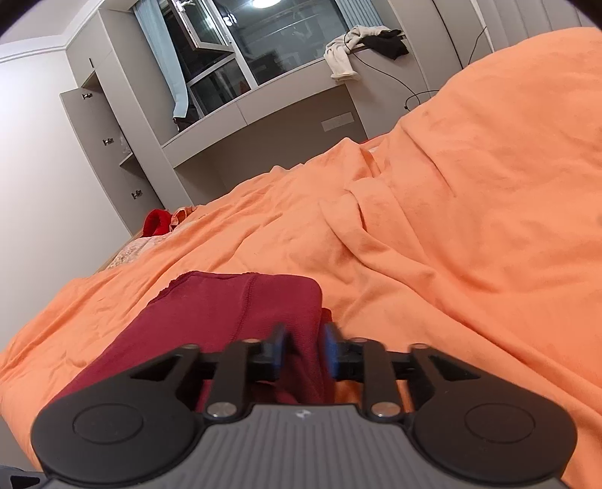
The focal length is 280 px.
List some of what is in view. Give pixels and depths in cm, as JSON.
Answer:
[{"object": "orange bedcover", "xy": [451, 225], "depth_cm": 22.3}]

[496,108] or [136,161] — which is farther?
[136,161]

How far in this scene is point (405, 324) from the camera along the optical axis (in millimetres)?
174

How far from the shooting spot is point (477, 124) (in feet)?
0.832

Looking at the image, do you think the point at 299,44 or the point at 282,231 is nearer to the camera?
the point at 282,231

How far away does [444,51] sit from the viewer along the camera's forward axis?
3.779 ft

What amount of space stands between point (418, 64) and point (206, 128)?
1444 mm

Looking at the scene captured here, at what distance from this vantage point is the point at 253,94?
1.529 meters

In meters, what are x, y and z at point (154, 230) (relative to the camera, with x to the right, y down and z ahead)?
(-0.829, -0.177, 1.378)

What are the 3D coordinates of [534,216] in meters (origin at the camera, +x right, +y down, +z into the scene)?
(0.186, -0.037, 0.167)

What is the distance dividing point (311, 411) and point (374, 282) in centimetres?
17.6

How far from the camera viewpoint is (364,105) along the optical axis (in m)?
1.460

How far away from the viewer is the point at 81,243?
1577 mm

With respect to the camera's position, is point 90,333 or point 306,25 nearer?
point 90,333

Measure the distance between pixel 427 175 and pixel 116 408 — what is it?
307 millimetres

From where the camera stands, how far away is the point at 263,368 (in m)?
0.091

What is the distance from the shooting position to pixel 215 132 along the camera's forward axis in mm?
1706

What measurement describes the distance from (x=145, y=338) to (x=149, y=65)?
8.648ft
